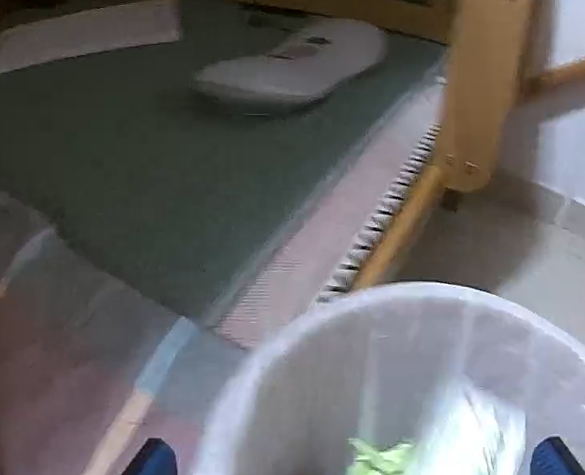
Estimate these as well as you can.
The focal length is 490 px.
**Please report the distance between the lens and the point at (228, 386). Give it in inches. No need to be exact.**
roughly 10 in

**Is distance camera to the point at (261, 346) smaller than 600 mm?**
yes

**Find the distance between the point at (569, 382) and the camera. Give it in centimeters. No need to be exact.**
roughly 28 cm

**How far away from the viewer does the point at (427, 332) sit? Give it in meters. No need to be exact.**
roughly 0.31 m

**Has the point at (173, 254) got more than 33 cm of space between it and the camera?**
yes

